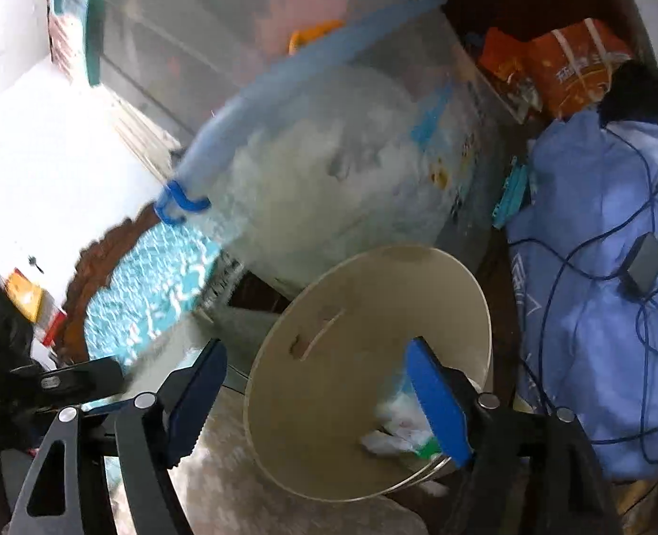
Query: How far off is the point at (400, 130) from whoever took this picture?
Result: The point at (400, 130) lies at roughly 27.2 centimetres from the camera.
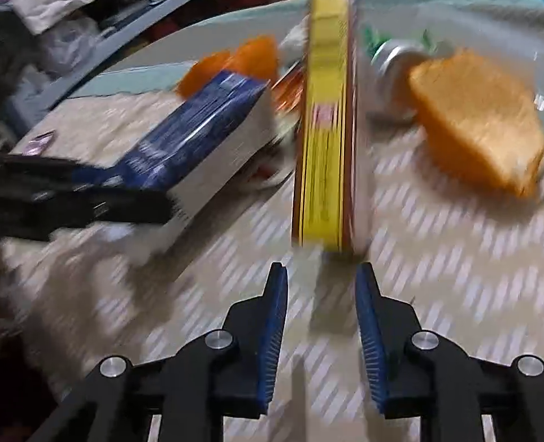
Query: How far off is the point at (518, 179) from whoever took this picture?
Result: The point at (518, 179) lies at roughly 14.1 centimetres from the camera.
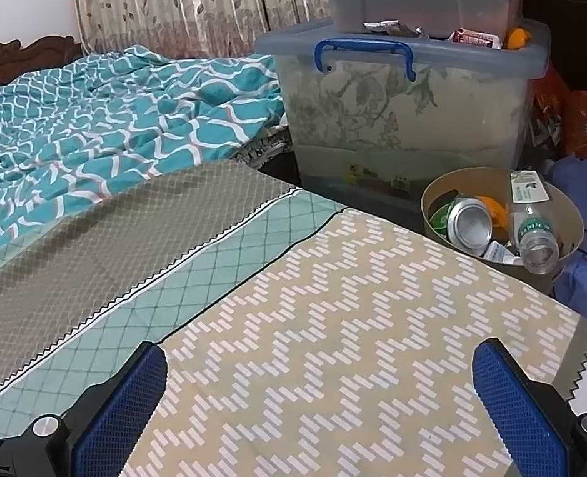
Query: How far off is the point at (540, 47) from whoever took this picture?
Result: The point at (540, 47) lies at roughly 42.0 centimetres from the camera.
